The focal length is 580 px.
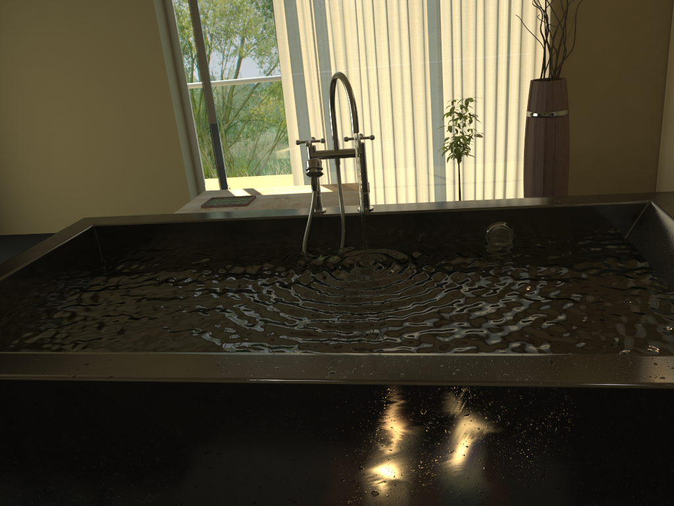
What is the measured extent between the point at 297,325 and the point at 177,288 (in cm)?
49

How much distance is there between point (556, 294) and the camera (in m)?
1.50

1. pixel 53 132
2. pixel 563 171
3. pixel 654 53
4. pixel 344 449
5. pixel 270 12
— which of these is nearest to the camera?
pixel 344 449

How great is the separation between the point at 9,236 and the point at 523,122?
4.11 meters

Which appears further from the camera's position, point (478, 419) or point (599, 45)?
point (599, 45)

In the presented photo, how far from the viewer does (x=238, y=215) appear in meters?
2.04

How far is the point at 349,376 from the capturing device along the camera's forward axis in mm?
1028

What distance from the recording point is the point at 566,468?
1005 mm

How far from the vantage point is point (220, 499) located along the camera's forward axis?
116 cm

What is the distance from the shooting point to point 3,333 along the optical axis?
1.60 meters

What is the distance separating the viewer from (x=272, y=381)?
1.04m

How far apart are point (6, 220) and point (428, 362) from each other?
15.6 ft

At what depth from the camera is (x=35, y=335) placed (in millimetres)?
1563

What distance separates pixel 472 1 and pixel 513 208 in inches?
90.1

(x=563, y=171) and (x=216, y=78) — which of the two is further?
(x=216, y=78)

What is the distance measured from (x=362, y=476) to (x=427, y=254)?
2.93 feet

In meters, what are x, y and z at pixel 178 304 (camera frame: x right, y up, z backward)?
(-0.45, -0.17, -1.66)

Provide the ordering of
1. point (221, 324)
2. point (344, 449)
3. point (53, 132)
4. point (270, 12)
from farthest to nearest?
point (53, 132)
point (270, 12)
point (221, 324)
point (344, 449)

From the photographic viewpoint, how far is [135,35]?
4086 mm

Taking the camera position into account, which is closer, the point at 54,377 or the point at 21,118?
the point at 54,377

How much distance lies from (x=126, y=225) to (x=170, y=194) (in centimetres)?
245

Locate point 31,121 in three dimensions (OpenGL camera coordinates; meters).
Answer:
(-2.33, 0.93, -4.45)

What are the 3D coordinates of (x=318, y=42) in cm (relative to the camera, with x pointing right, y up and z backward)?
(-12, 133, -387)
